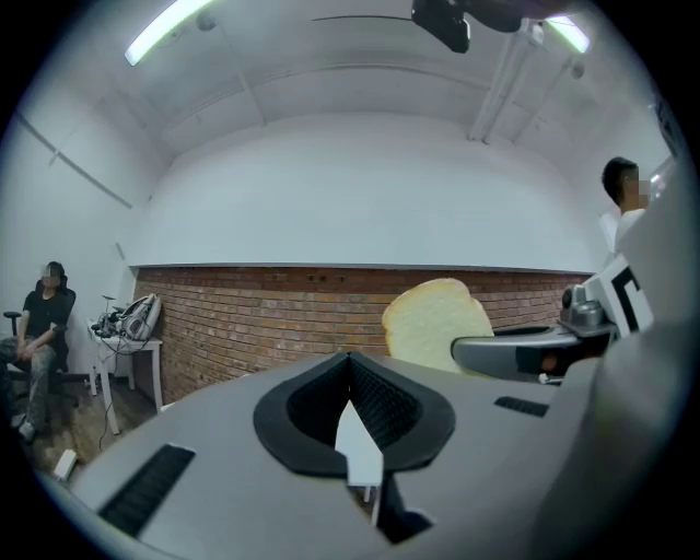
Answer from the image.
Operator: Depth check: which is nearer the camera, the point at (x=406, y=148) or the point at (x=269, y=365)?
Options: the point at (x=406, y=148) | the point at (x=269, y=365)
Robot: the point at (x=269, y=365)
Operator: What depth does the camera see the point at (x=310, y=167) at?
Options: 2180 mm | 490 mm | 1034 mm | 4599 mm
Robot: 1034 mm
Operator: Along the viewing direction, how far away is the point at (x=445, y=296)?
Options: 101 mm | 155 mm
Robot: 155 mm
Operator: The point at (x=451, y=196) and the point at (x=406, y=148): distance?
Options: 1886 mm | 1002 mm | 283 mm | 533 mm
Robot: 533 mm
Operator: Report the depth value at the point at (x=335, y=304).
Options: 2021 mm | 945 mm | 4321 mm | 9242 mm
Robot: 945 mm
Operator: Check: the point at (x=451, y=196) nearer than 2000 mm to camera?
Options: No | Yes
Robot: Yes
